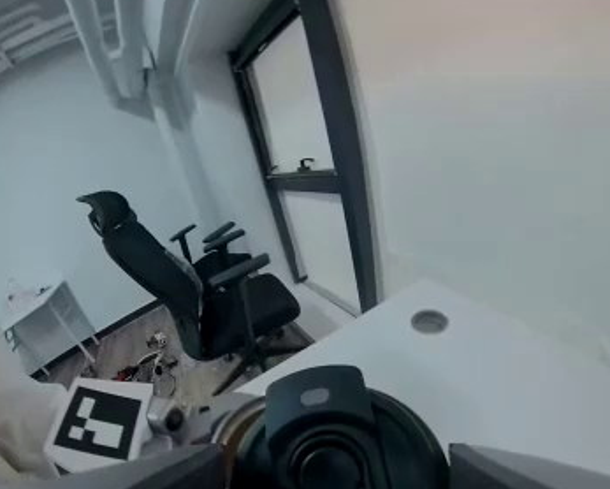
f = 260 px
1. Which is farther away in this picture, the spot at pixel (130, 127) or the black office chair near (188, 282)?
the spot at pixel (130, 127)
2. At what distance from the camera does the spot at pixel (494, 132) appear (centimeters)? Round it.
63 centimeters
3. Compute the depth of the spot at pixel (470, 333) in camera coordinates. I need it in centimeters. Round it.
38 centimeters
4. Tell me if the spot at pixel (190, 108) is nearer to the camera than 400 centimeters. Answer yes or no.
yes
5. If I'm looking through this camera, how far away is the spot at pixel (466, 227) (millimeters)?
807 millimeters
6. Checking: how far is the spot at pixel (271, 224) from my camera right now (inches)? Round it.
84 inches
